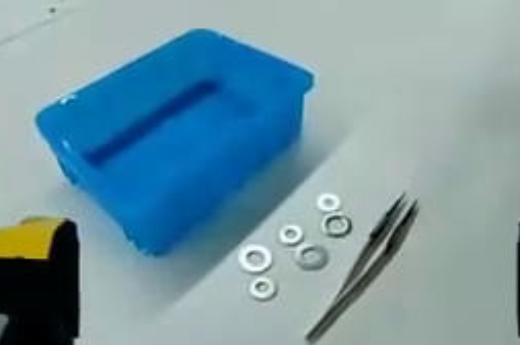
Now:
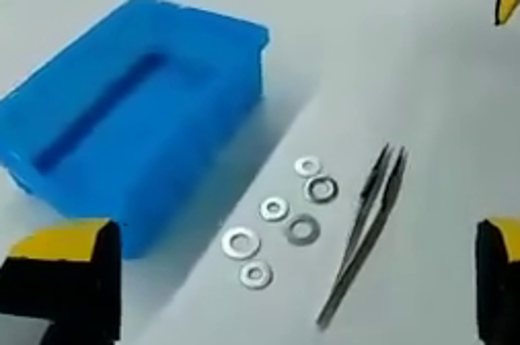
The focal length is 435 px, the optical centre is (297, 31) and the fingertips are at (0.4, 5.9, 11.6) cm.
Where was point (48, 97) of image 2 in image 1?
[108, 102]
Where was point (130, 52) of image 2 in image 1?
[187, 76]
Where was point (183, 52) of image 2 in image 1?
[234, 85]
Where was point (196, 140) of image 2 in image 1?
[233, 164]
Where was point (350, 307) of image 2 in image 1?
[342, 330]
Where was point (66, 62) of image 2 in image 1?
[129, 75]
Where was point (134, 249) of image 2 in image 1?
[161, 248]
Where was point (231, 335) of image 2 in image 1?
[230, 337]
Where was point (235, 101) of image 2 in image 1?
[274, 136]
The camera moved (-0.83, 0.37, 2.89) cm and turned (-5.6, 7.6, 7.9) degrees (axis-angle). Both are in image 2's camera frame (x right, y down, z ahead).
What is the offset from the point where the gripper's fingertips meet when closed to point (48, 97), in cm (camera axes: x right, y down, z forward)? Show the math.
In image 1: (108, 102)
Lens distortion: too large to triangulate
Depth ~ 25.2 cm
Right of the camera ~ -16.5 cm
Down from the camera ~ 4.4 cm
From the fingertips = (right, down, depth) - fingertips = (-16.5, 4.4, 25.2) - (0.4, 5.9, 11.6) = (-16.9, -1.5, 13.6) cm
Between the fingers? no
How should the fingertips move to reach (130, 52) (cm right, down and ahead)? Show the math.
In image 1: (187, 76)
Lens distortion: small
Corrected for the turn = (187, 76) rotated by (5.6, -7.6, -7.9) degrees = (129, 54)
Shift in y = 54 - 52 = 2 px, too small to triangulate
Depth ~ 31.9 cm
Right of the camera ~ -12.9 cm
Down from the camera ~ 1.6 cm
From the fingertips = (right, down, depth) - fingertips = (-12.9, 1.6, 31.9) - (0.4, 5.9, 11.6) = (-13.3, -4.3, 20.3) cm
Between the fingers? no
